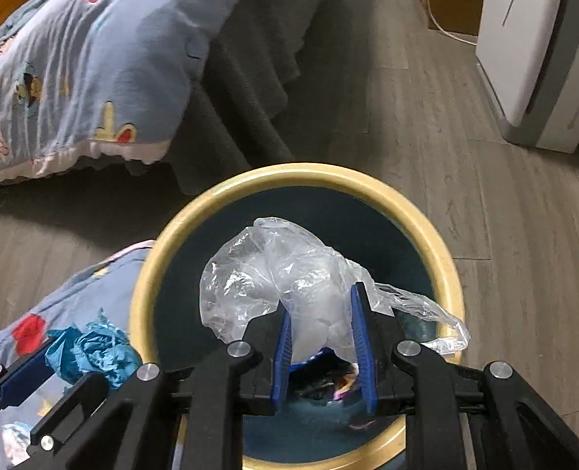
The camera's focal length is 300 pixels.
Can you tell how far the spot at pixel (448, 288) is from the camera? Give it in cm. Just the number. 18.4
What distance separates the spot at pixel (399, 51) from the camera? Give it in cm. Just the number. 78.7
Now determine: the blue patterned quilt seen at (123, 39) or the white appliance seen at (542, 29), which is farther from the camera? white appliance
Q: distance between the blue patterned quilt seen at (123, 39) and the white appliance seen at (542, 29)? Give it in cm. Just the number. 64.1
